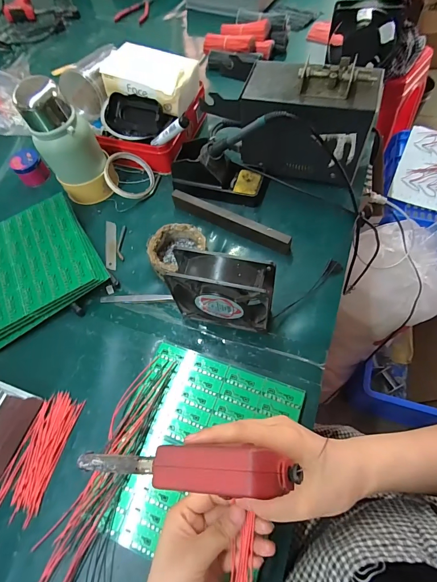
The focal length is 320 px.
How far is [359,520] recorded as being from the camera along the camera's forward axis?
10.54 inches

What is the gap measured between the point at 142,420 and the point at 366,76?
20.66 inches

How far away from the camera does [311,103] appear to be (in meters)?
0.431

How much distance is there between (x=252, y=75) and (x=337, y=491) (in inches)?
20.59

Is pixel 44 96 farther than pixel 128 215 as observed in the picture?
No

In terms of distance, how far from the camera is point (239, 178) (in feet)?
1.769

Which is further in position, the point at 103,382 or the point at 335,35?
the point at 335,35

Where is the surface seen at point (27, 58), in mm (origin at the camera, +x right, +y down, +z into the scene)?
(-491, -597, 818)

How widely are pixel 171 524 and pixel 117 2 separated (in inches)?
54.18

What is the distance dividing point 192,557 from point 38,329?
1.161 ft

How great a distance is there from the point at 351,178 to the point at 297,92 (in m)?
0.151

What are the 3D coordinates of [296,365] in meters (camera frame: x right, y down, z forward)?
(0.100, 0.095, 0.406)

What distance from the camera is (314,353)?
0.411m

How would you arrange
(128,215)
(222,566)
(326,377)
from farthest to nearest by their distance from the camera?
(326,377)
(128,215)
(222,566)

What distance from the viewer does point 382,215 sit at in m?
0.858

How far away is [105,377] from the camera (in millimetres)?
424

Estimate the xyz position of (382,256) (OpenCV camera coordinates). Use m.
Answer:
(0.337, -0.072, 0.657)

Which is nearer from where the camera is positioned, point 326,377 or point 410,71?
point 326,377

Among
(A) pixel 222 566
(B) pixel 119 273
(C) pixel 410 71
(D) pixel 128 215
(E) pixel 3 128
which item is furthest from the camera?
(C) pixel 410 71

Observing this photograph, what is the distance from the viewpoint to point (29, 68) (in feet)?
2.622

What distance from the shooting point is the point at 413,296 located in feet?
2.233

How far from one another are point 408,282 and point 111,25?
1033mm

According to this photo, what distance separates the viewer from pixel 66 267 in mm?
465
